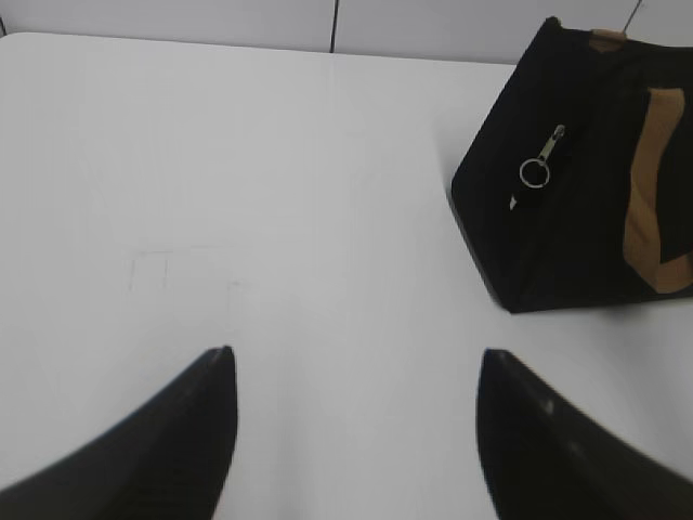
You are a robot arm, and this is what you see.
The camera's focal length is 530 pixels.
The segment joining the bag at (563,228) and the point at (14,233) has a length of 0.404 metres.
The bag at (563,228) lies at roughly 0.354 metres from the camera.
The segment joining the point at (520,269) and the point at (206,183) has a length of 0.277 metres.
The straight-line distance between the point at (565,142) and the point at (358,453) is 0.232 metres.
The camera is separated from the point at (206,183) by 0.475 metres.
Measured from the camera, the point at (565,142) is 0.335 metres away.
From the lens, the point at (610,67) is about 0.308 metres away.
